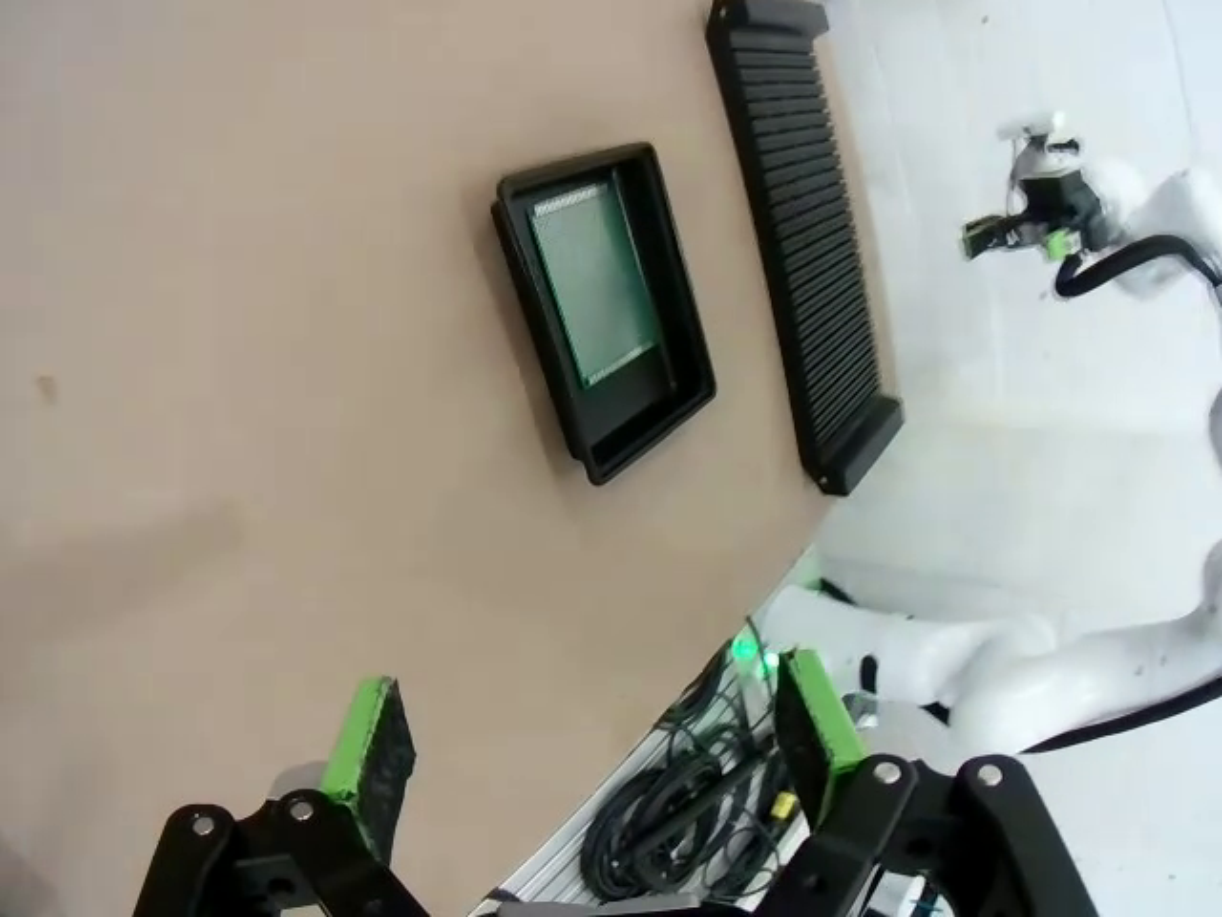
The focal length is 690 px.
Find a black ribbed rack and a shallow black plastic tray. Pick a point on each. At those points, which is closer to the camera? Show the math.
Black ribbed rack: pixel (846, 421), depth: about 68.7 cm
Shallow black plastic tray: pixel (617, 415), depth: about 45.8 cm
Comparison: 45.8 < 68.7
Closer: shallow black plastic tray
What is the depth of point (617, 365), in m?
0.454
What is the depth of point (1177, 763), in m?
1.515
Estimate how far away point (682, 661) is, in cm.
54.5
